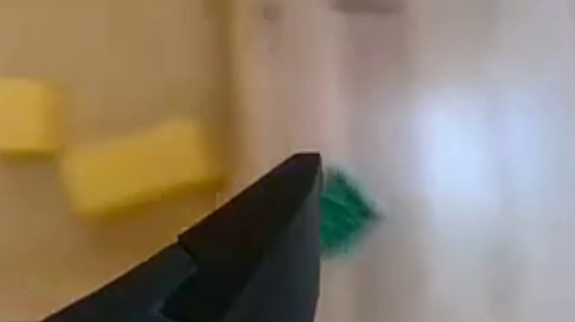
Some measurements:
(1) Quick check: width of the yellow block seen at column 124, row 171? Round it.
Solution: about 1 in
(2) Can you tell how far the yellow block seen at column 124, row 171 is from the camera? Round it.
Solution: about 12 in
